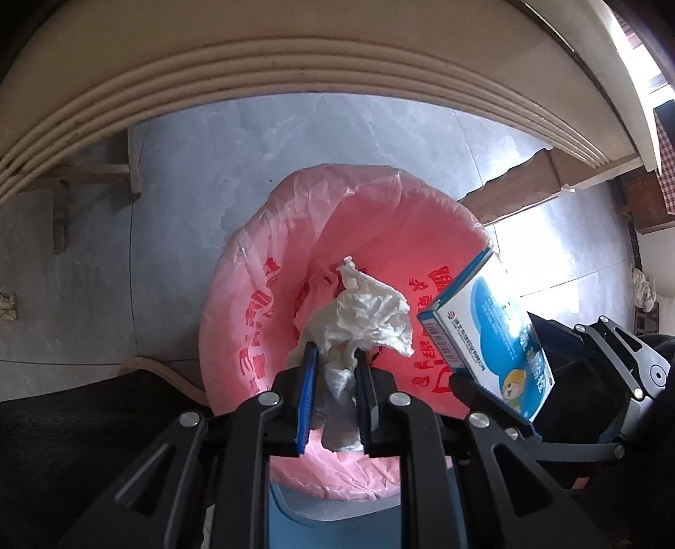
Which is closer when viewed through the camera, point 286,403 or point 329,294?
point 286,403

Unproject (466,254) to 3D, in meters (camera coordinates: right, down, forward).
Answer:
(0.121, -0.028, 0.215)

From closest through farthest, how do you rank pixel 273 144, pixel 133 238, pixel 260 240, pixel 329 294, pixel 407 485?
pixel 407 485 → pixel 260 240 → pixel 329 294 → pixel 133 238 → pixel 273 144

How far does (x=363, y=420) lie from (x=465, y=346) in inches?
2.55

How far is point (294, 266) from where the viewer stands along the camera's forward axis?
0.847ft

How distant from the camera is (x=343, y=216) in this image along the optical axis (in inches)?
7.70

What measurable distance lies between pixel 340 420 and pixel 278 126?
0.530 m

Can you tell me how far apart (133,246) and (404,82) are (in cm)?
48.9

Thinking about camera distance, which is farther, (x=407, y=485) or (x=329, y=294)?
(x=329, y=294)

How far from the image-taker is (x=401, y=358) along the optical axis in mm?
330

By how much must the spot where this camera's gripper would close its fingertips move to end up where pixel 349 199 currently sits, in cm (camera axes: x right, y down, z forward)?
(1.1, -9.5, 4.7)

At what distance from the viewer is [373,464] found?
18.9cm

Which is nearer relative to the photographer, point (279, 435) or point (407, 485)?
point (407, 485)

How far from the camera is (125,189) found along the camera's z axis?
1.198 feet

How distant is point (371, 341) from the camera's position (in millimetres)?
106

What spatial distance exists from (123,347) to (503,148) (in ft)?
3.606

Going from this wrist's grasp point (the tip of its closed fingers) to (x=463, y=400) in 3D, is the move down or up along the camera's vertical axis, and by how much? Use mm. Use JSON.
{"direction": "down", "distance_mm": 24}

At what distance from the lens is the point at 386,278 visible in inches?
13.36

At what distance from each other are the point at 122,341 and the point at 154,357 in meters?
0.075

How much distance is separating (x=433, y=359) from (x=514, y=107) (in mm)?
266

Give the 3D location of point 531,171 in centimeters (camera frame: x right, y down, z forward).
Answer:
(29.8, -17.2, 28.0)

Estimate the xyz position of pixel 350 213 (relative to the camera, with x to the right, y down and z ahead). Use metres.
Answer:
(0.012, -0.055, 0.194)

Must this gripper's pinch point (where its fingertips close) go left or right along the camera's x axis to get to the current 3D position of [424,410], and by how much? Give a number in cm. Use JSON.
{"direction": "right", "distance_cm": 2.8}

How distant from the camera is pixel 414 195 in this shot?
0.607 ft

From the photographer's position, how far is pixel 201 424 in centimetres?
6.2

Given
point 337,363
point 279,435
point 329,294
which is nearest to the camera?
point 279,435

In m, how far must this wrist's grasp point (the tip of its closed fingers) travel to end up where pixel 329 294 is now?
0.198
